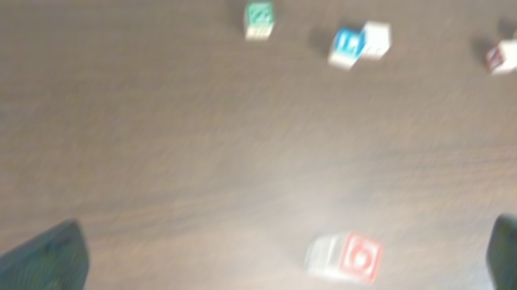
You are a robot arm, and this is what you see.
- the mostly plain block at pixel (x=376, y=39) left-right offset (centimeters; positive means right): +10
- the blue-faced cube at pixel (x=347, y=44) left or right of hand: right
